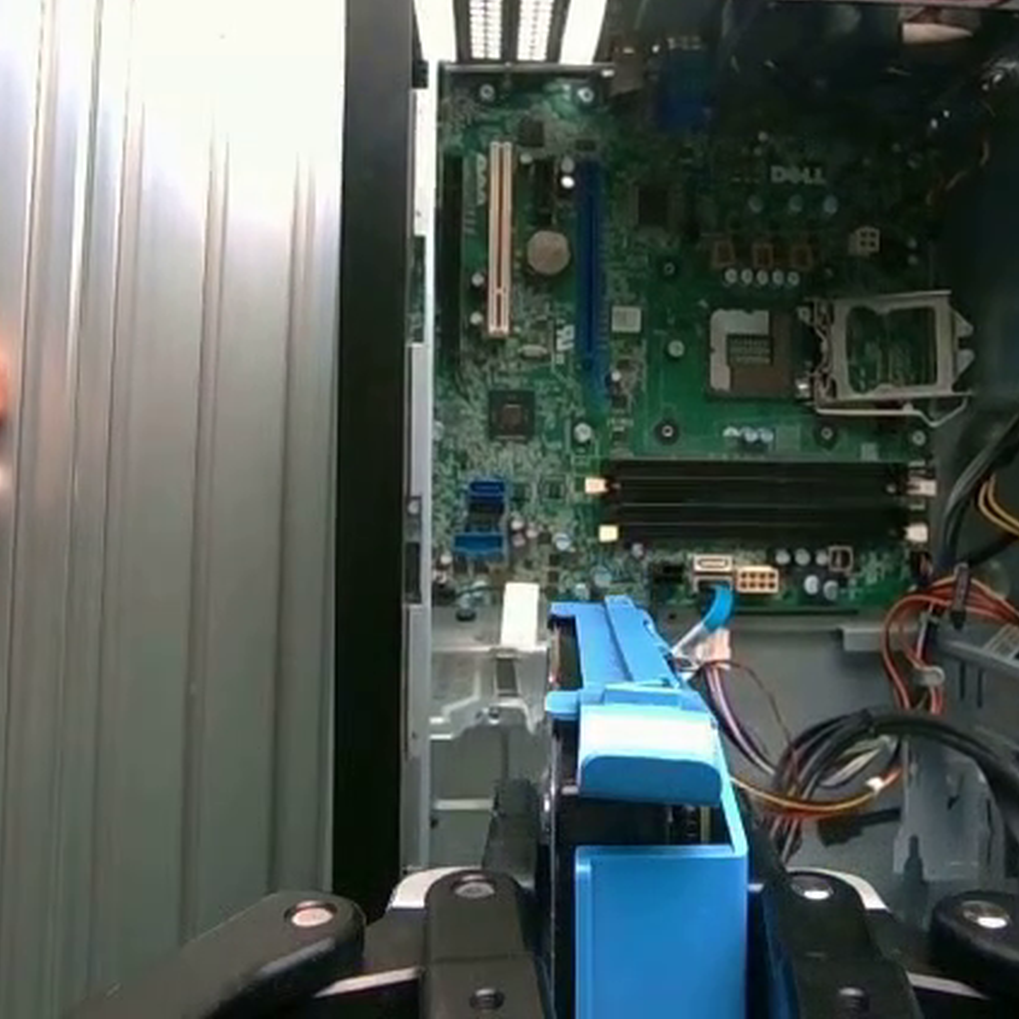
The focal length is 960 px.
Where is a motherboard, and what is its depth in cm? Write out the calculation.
Pixel: (702, 357)
Edge pixels: (698, 127), (701, 589)
Apparent size = sqrt((701 - 698)^2 + (589 - 127)^2) = 462 px
Physical size: about 21.3 cm
Distance = focal length * physical size / apparent size = 960 * 21.3 / 462 = 44.3 cm
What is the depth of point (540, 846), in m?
0.13
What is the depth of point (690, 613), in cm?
43.4
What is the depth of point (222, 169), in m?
0.44
